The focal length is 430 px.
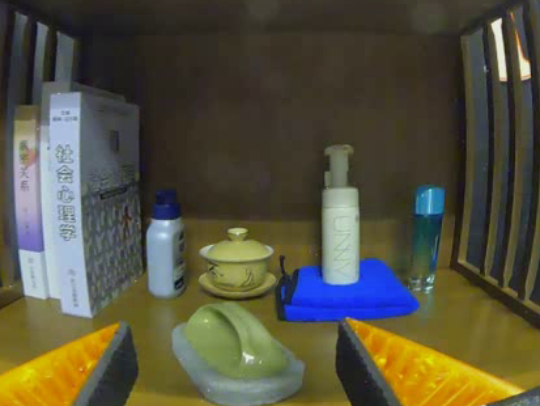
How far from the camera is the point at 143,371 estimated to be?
304mm

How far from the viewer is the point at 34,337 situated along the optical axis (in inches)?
12.98

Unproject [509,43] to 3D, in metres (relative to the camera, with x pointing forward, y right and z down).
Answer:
(0.382, 0.265, -0.184)

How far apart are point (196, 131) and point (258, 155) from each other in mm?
88

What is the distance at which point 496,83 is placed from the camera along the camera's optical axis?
0.426 metres

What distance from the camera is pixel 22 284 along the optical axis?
1.345ft

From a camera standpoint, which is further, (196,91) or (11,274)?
(196,91)

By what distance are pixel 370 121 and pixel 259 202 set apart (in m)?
0.189

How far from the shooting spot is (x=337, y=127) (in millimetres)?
542

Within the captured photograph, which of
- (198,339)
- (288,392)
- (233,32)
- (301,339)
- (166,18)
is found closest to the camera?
(288,392)

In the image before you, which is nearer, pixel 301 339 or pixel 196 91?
pixel 301 339

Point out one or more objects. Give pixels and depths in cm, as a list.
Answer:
- white pump bottle (340, 221): 47.9 cm
- worktop (454, 320): 39.1 cm
- slim blue bottle (426, 235): 47.1 cm
- lidded tea cup (238, 261): 44.4 cm
- small white bottle (165, 245): 43.9 cm
- green shell-shaped ornament (234, 339): 29.5 cm

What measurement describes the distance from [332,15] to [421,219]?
11.29 inches

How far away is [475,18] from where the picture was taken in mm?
427

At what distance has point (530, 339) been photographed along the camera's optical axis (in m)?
0.322

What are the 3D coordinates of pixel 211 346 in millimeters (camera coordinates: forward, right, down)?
(299, -41, 123)

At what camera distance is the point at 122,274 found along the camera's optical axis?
467 mm

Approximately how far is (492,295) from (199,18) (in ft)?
1.664
